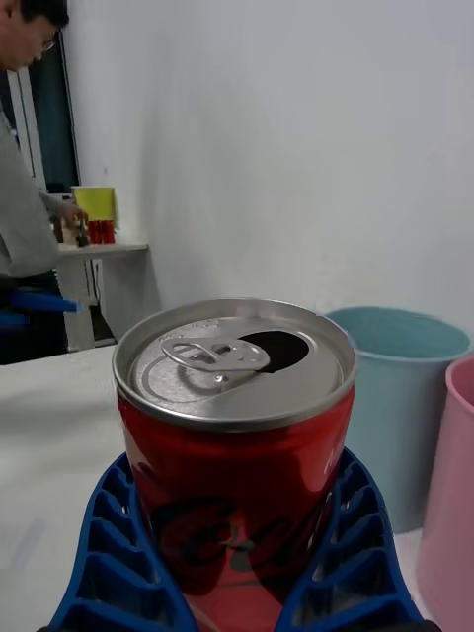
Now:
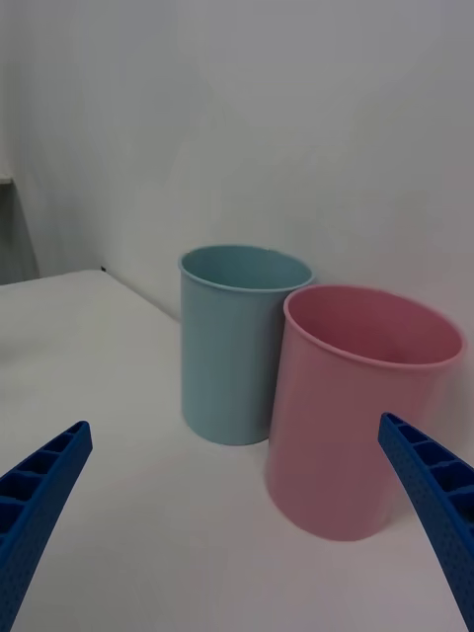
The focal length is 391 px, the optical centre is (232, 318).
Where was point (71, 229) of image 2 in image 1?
[197, 288]
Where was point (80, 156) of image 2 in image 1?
[210, 222]
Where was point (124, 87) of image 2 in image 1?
[255, 158]
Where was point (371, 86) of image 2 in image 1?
out of view
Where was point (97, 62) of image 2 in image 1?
[230, 140]
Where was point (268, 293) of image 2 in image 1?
[423, 363]
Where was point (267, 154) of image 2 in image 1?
[408, 212]
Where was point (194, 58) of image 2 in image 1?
[326, 126]
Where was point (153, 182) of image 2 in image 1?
[281, 243]
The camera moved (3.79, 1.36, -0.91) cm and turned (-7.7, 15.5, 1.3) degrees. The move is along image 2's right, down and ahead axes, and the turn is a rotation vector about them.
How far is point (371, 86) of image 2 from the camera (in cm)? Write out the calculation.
Match in image 1: out of view, so can't triangulate
Estimated depth ≈ 40.2 cm
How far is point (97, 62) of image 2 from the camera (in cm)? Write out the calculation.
Match in image 1: (230, 140)
Lens distortion: too large to triangulate
Estimated depth ≈ 80.2 cm
